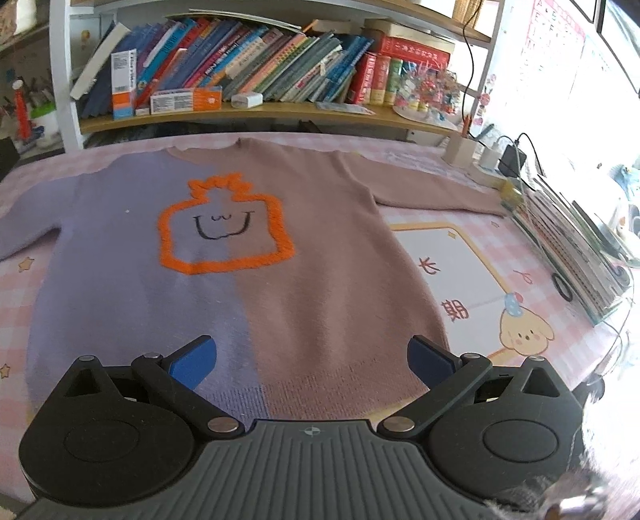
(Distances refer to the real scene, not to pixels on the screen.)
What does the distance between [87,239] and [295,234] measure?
0.786ft

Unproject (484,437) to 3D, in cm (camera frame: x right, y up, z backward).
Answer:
(3.6, -3.5, -4.6)

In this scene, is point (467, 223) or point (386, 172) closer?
point (467, 223)

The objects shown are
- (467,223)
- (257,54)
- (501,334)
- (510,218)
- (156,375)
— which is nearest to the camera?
(156,375)

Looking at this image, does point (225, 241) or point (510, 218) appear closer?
point (225, 241)

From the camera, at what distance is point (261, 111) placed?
532 mm

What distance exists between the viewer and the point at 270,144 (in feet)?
1.505

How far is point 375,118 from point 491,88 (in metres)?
0.335

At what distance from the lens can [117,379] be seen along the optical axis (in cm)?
7.2

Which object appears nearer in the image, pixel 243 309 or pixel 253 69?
pixel 243 309

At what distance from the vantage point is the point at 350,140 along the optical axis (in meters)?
0.568

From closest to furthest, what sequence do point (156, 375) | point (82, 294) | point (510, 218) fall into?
point (156, 375) → point (82, 294) → point (510, 218)

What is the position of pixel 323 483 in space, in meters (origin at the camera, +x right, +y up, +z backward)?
(0.002, -0.036, -0.041)

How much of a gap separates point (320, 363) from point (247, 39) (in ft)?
1.951

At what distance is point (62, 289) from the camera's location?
212mm

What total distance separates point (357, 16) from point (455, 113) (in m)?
0.373

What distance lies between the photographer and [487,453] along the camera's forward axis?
42 mm

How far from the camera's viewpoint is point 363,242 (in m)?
0.321

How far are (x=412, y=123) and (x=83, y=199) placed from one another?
686 mm

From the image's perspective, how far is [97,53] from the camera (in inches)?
12.89

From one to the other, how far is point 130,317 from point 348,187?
0.315m

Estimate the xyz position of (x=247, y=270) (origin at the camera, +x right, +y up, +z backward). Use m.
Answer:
(-0.057, -0.003, -0.270)

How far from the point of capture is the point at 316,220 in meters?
0.339
